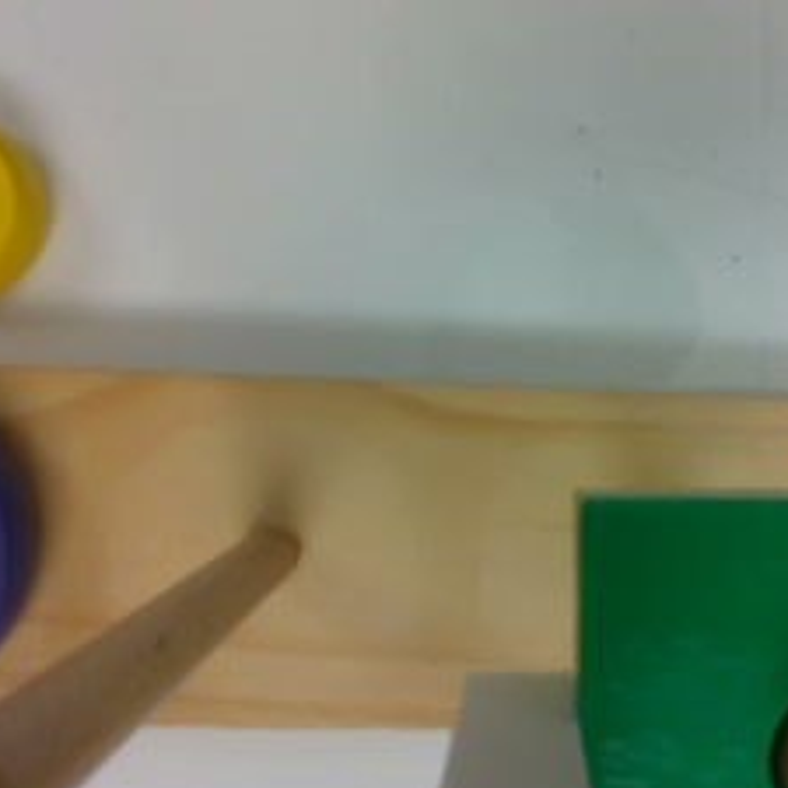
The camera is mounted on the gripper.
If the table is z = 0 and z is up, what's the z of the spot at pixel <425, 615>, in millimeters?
20 mm

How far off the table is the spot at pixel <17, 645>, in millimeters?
21 mm

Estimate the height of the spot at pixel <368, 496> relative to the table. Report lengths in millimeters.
20 mm

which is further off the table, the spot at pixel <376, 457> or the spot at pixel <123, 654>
the spot at pixel <123, 654>

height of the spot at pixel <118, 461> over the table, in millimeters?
21 mm

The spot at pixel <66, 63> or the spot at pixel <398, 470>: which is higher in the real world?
the spot at pixel <398, 470>

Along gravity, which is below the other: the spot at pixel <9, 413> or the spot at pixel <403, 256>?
the spot at pixel <403, 256>

